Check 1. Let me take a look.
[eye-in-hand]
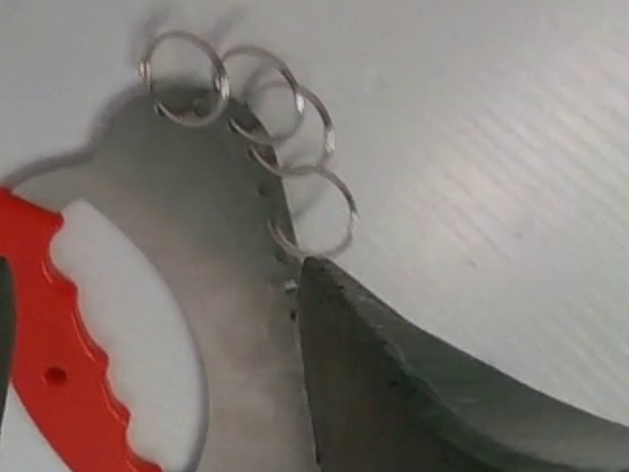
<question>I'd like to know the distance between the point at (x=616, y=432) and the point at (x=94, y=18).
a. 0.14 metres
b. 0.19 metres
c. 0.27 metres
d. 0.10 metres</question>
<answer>a</answer>
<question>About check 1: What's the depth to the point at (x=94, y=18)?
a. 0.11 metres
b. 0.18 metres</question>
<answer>b</answer>
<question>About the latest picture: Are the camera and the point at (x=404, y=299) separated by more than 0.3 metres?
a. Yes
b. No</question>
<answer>b</answer>
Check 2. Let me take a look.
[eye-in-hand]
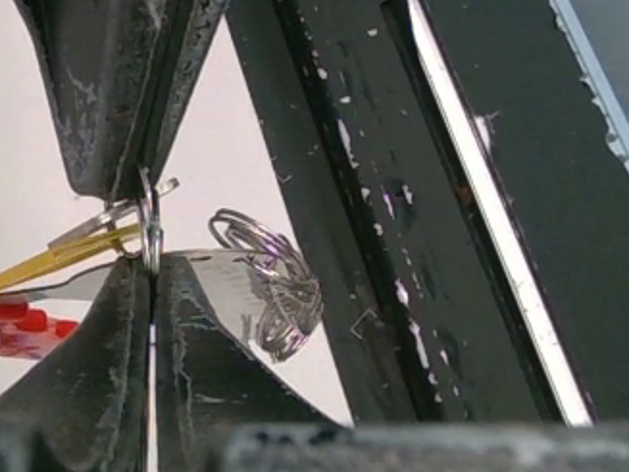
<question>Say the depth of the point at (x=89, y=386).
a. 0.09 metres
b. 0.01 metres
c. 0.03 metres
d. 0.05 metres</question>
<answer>a</answer>
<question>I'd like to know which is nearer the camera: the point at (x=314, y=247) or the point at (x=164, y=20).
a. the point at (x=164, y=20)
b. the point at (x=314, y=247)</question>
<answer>a</answer>
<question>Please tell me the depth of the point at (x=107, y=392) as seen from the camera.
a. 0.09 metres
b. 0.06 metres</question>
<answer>a</answer>
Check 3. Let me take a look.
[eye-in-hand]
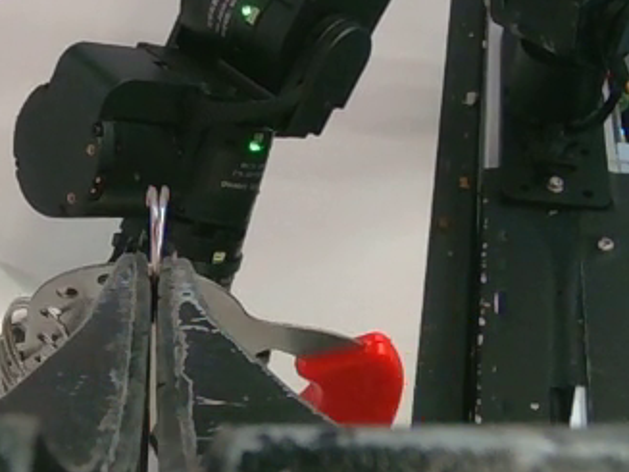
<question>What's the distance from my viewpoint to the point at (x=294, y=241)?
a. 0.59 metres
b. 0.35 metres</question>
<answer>a</answer>
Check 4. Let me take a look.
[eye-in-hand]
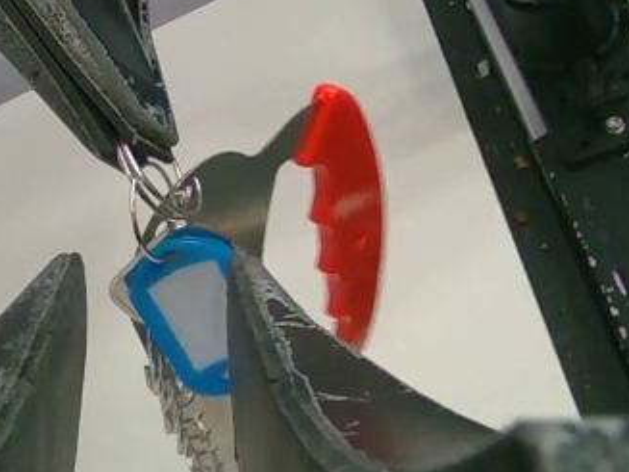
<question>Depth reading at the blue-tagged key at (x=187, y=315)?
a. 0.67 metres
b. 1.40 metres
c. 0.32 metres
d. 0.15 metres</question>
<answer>d</answer>
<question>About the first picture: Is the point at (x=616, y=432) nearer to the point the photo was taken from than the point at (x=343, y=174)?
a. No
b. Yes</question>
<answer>b</answer>
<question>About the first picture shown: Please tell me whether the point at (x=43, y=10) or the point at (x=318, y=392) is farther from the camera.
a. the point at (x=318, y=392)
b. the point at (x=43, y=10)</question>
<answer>b</answer>
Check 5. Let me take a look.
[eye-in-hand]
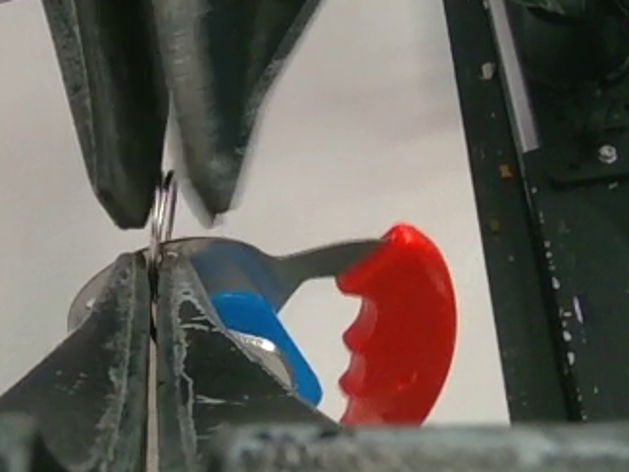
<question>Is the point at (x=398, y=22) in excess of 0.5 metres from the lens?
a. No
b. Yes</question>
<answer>b</answer>
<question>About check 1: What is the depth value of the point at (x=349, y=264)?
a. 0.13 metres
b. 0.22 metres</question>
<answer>b</answer>
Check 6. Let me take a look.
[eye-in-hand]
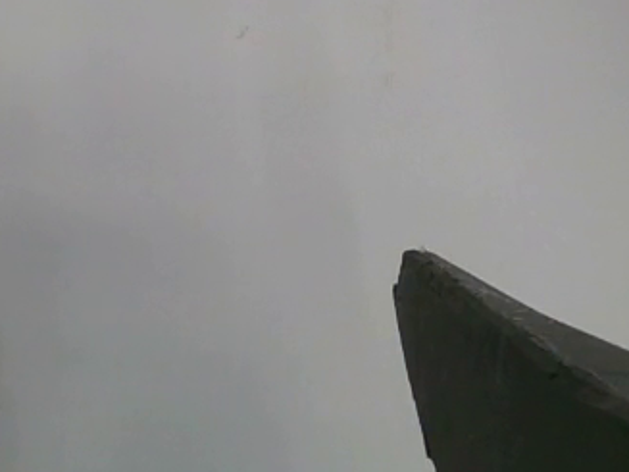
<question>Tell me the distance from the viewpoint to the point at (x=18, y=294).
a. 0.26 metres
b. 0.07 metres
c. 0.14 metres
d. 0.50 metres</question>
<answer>a</answer>
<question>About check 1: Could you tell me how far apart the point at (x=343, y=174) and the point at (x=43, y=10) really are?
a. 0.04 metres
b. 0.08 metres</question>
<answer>b</answer>
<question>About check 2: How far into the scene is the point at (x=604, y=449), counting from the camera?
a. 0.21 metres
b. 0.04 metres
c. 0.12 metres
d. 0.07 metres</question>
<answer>b</answer>
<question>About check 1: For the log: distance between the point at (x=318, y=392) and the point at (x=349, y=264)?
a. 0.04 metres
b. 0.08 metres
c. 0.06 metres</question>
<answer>b</answer>
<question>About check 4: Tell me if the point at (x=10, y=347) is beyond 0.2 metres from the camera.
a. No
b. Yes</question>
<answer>a</answer>
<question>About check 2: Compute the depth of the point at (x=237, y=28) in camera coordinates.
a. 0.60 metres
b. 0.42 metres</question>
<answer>b</answer>
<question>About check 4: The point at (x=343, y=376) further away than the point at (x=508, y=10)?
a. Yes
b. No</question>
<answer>b</answer>
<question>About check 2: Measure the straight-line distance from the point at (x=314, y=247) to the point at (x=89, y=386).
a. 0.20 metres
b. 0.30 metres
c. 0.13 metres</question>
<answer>b</answer>
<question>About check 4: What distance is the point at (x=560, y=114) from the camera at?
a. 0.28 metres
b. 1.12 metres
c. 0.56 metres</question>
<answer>c</answer>
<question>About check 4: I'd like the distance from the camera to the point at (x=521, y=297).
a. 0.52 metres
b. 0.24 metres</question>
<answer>a</answer>
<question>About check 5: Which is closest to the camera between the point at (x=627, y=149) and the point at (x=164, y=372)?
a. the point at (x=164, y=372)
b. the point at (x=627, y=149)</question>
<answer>a</answer>
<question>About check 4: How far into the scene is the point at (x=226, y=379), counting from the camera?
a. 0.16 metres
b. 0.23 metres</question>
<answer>a</answer>
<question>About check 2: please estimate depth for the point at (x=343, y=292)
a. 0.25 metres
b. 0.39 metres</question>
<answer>b</answer>
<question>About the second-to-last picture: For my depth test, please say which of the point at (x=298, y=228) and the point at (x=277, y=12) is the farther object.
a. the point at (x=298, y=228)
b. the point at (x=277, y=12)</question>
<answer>a</answer>
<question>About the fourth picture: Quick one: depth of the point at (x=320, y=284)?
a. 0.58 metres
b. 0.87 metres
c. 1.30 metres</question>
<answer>a</answer>
